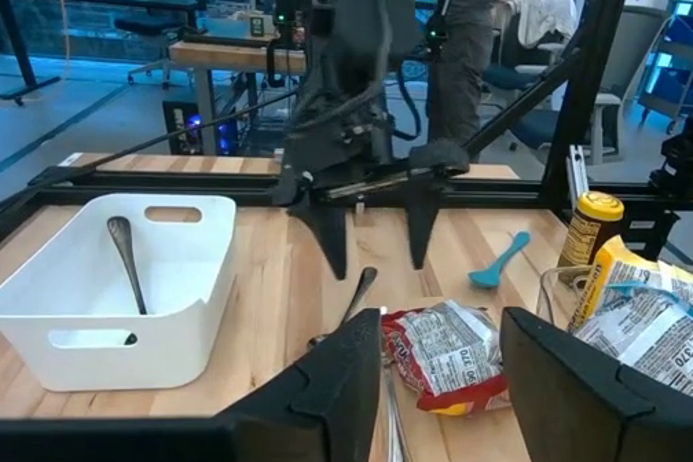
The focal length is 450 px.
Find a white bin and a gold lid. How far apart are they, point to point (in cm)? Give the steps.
White bin: pixel (72, 288), depth: about 39.3 cm
Gold lid: pixel (601, 205), depth: about 48.7 cm
Gap in the image plane: about 51.9 cm
Depth gap = 48.7 - 39.3 = 9.4 cm
Total distance = sqrt(gap in the image plane^2 + depth gap^2) = sqrt(51.9^2 + 9.4^2) = 52.7 cm
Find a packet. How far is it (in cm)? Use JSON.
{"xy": [681, 347], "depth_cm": 27.7}
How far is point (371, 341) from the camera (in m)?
0.087
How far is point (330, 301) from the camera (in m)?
0.471
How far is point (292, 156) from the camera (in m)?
0.366
